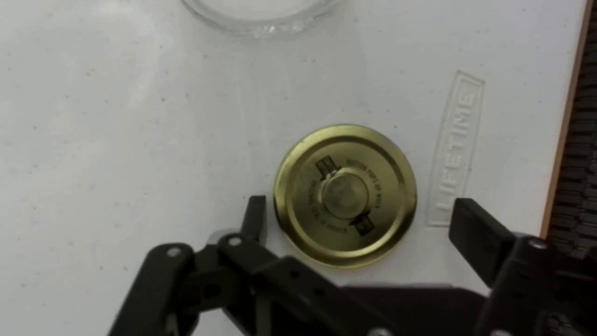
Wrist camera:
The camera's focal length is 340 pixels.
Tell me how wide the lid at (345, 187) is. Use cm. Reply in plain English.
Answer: The lid at (345, 187) is approximately 6.6cm in width.
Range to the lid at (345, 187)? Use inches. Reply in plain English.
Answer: From the viewpoint of this photo, the lid at (345, 187) is 6.2in away.
